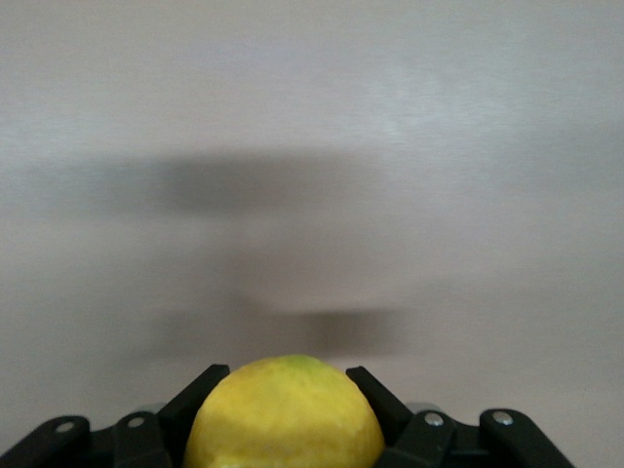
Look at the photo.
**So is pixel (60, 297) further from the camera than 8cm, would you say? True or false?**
true

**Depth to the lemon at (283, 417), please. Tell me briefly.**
Roughly 10.7cm from the viewpoint.

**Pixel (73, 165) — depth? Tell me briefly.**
Around 18.8cm.

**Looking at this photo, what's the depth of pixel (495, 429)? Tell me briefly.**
Roughly 9.6cm from the viewpoint.

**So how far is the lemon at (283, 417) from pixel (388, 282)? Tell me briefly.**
Close to 10.5cm.

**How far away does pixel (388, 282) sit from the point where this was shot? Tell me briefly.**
Looks like 19.7cm.

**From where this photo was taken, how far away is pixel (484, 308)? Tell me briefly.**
Estimated at 19.8cm.

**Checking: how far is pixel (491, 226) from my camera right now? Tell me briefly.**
Depth: 18.9cm.

